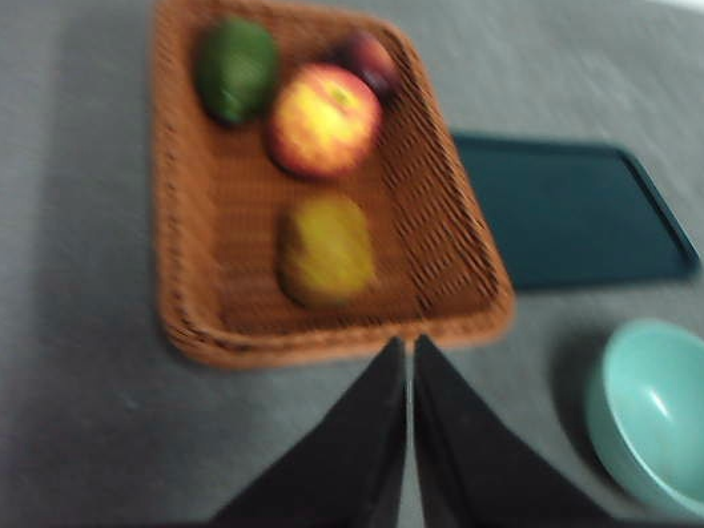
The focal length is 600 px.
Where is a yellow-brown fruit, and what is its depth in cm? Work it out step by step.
Position in the image: (328, 250)
Edges: (322, 194), (329, 306)
Apparent size = √((329 - 322)² + (306 - 194)²) = 112 px
Physical size ≈ 6.6 cm
Distance = focal length × physical size / apparent size = 600 × 6.6 / 112 = 35.4 cm
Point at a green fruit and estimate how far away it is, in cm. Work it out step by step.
Position in the image: (237, 69)
Edges: (225, 125), (244, 21)
Apparent size = √((244 - 225)² + (125 - 21)²) = 106 px
Physical size ≈ 7.3 cm
Distance = focal length × physical size / apparent size = 600 × 7.3 / 106 = 41.3 cm
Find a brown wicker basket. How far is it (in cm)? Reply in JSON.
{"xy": [189, 290], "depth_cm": 28.8}
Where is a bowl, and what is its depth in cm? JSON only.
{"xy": [680, 420], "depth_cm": 42.3}
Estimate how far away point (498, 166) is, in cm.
53.1
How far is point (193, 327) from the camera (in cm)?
27.7
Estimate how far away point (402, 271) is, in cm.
41.1
